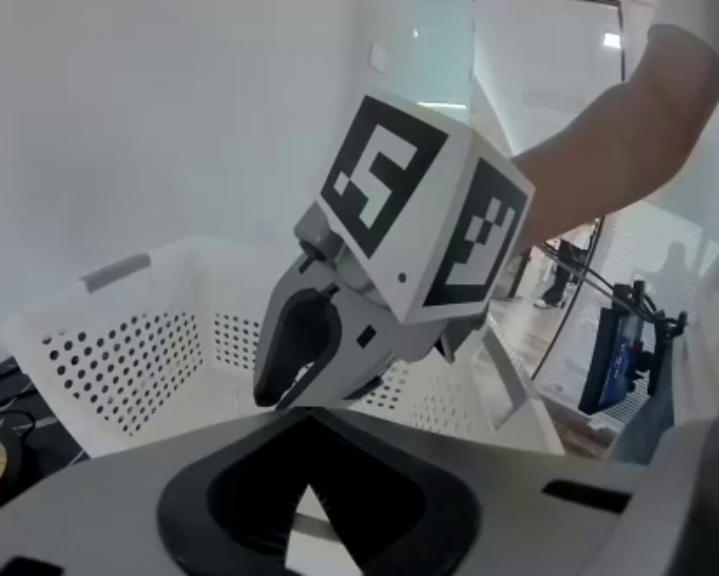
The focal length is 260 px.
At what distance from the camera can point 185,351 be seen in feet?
1.034

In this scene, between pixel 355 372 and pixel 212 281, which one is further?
pixel 212 281

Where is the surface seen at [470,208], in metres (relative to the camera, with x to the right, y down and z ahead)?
(0.034, -0.024, 0.078)

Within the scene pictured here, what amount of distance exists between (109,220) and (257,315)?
35.9cm

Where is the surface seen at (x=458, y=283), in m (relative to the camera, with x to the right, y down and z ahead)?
(0.034, -0.001, 0.092)

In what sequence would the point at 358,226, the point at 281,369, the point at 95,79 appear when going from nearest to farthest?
the point at 358,226, the point at 281,369, the point at 95,79

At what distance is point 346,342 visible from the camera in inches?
5.39

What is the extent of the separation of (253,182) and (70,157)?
15.92 inches

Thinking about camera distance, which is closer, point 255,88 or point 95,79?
point 95,79

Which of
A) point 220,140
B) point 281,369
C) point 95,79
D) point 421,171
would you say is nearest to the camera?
point 421,171

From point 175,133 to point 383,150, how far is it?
0.539 meters

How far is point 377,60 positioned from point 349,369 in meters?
1.048

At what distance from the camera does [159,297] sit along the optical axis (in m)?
0.249

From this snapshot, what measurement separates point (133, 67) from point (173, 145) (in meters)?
0.174

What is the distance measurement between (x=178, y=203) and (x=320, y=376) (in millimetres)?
523

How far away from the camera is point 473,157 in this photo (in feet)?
0.232

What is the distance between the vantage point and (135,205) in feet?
1.241

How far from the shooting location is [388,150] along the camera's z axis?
0.293 feet

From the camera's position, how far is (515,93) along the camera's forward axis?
7.003 feet

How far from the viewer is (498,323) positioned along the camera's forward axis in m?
2.339

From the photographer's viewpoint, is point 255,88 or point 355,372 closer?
point 355,372

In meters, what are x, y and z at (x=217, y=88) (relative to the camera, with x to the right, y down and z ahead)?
(-0.284, -0.430, 0.419)

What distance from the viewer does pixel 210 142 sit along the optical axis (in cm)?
45.8
